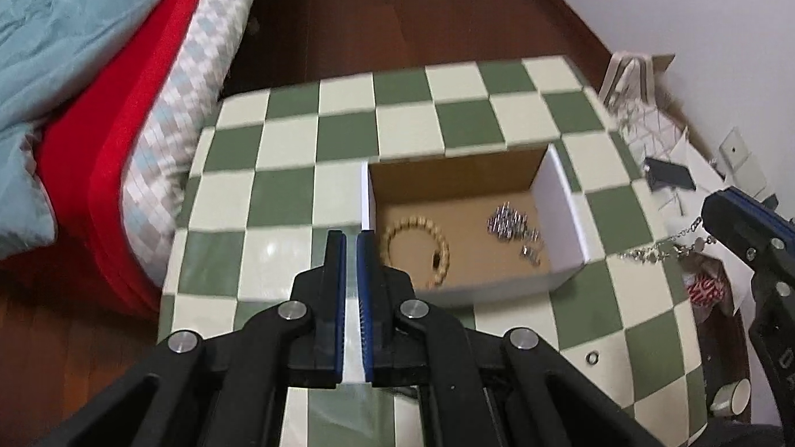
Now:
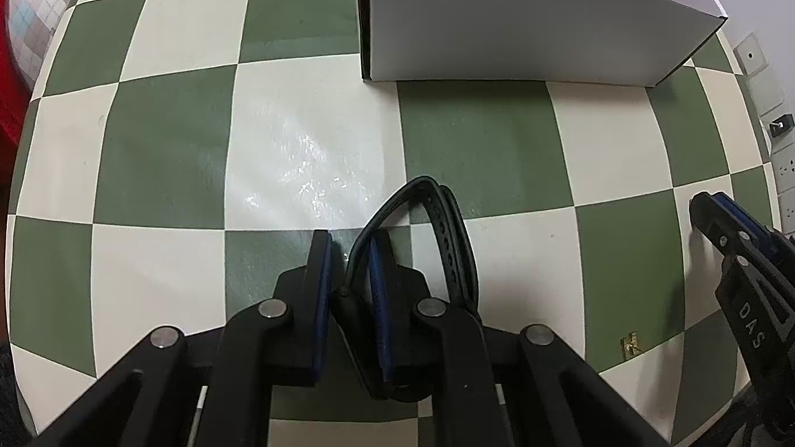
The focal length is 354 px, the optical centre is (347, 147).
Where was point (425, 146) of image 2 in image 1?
hidden
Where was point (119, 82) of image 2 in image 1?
[237, 299]
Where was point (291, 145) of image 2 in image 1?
hidden
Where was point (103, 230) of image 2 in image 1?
hidden
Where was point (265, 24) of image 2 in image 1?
hidden
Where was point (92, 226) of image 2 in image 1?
hidden
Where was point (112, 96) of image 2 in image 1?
[234, 307]
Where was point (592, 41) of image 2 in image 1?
[490, 294]
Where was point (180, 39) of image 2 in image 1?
[273, 279]
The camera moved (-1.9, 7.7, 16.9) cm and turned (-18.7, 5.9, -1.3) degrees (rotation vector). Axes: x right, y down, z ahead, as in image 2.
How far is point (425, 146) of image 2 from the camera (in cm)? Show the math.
Same point in image 1: hidden, so can't triangulate
Depth: about 14.4 cm
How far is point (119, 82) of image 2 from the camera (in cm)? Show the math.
Same point in image 1: (237, 299)
Lens distortion: too large to triangulate
Depth: about 16.6 cm
